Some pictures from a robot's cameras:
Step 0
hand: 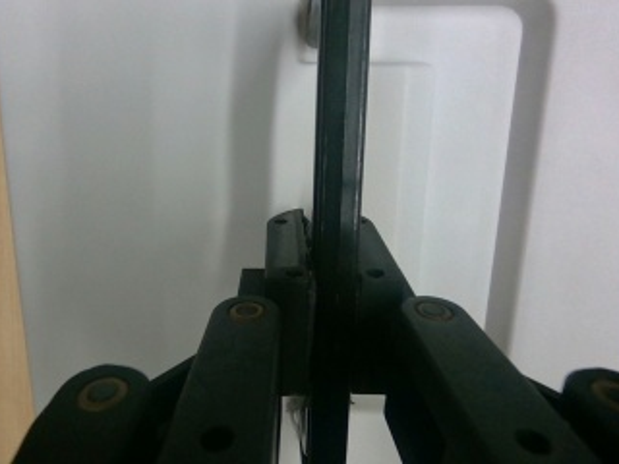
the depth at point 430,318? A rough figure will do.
3 inches
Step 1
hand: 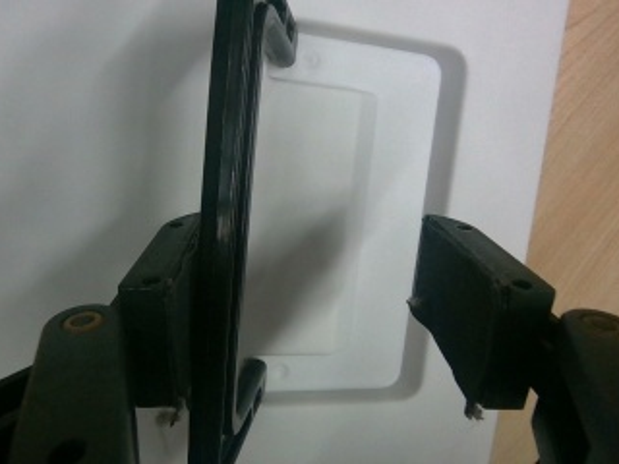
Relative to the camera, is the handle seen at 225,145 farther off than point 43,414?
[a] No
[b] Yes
[b]
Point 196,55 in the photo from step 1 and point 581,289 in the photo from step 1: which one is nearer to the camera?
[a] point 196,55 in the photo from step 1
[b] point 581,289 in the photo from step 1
[a]
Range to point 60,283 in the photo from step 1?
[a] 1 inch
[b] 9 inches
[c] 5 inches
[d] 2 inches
[c]
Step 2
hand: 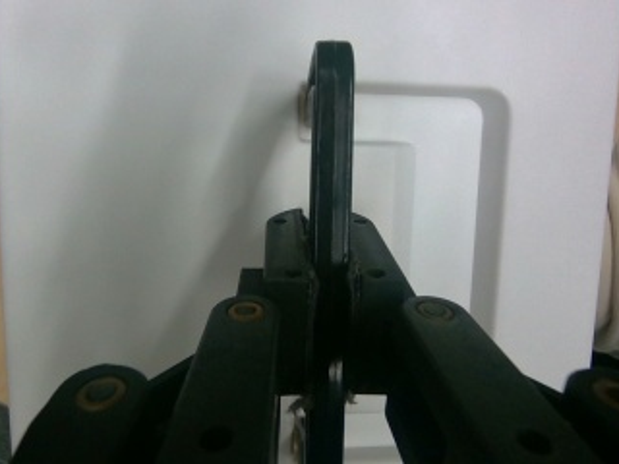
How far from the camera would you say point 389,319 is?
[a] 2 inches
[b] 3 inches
[b]
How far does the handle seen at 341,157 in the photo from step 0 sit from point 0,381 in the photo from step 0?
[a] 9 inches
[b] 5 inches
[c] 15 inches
[c]
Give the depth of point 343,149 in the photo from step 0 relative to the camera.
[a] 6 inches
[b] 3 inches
[b]
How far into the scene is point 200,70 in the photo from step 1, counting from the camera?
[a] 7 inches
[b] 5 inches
[b]
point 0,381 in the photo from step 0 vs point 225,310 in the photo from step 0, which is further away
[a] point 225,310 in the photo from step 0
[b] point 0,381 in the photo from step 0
[b]
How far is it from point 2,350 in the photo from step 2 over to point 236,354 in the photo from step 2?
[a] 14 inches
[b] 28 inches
[a]
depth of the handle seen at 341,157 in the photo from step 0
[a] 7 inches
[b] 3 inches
[b]
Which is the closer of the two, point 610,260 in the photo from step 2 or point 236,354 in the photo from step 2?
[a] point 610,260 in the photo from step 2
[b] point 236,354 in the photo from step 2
[b]
